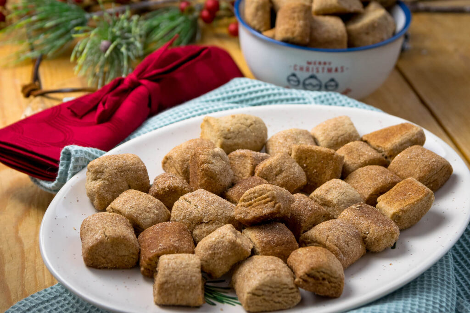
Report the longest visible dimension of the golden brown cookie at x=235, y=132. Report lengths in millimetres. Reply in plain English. The longest measurement of the golden brown cookie at x=235, y=132 is around 49 mm.
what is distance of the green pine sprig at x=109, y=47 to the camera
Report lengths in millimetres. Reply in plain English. Seen from the camera, the green pine sprig at x=109, y=47 lies at a depth of 718 mm.
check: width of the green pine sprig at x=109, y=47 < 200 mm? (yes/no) yes
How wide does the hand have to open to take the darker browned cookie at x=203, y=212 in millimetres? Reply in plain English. Measured across, the darker browned cookie at x=203, y=212 comes to 33 mm.
